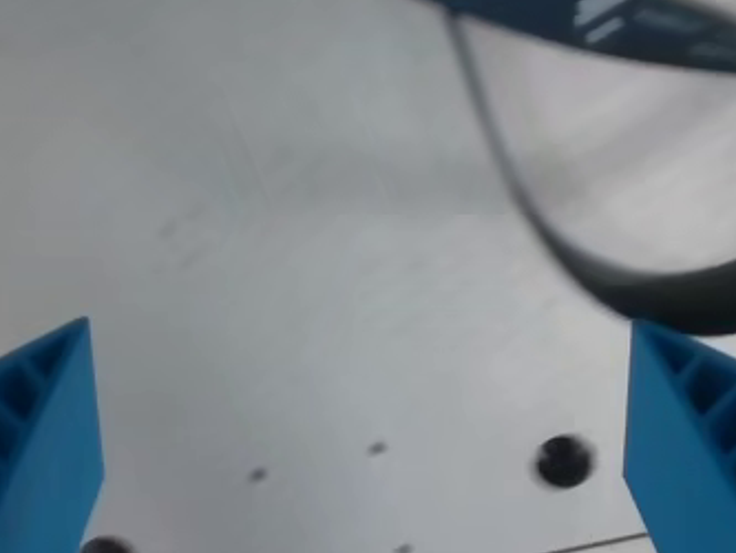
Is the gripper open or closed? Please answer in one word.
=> Open
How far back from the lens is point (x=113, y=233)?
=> Roughly 0.369 metres.
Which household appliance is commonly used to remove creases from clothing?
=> An iron
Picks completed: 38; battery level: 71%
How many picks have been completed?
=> 38 picks
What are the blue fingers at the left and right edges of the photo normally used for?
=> They are normally used for grasping and holding objects.
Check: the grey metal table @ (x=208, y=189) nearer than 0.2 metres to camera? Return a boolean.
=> False
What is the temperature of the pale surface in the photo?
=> The temperature of the surface cannot be determined from the photo.
